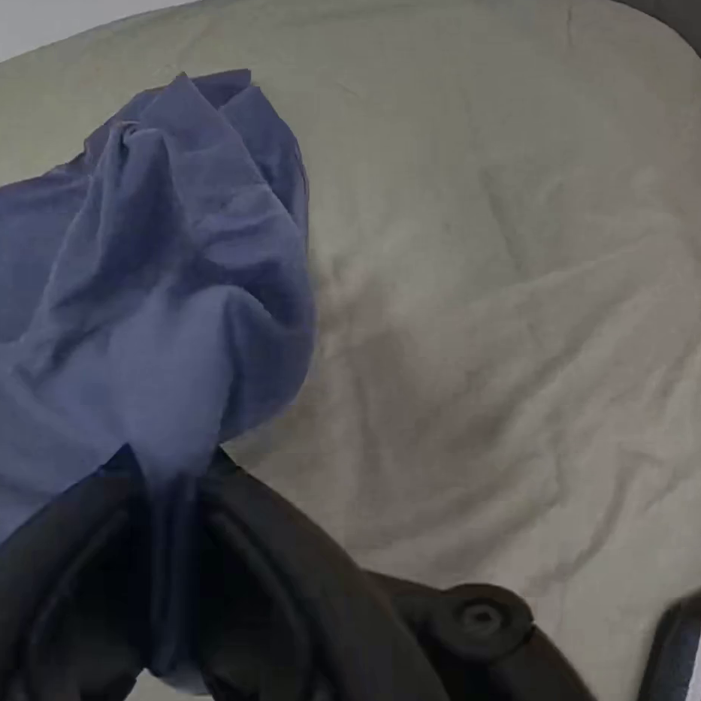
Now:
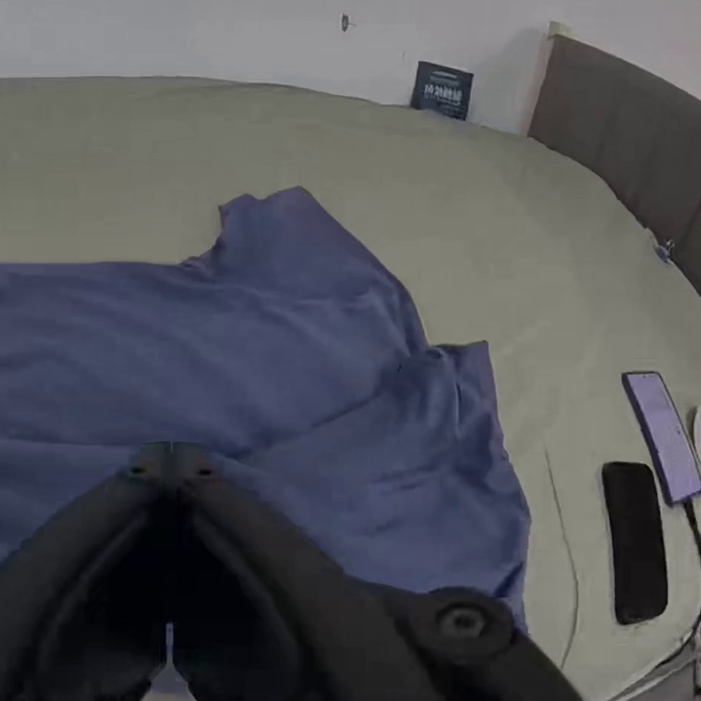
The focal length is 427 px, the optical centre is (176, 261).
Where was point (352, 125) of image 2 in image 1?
[316, 21]
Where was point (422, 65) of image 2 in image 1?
out of view
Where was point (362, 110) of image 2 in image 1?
out of view
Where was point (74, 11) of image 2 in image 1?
out of view
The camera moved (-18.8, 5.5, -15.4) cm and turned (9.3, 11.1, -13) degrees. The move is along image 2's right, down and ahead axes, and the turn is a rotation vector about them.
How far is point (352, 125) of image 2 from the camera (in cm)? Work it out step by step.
In image 1: (316, 21)
Lens distortion: too large to triangulate
Estimated depth: about 75.3 cm
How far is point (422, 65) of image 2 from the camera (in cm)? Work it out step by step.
In image 1: out of view, so can't triangulate
Estimated depth: about 93.9 cm
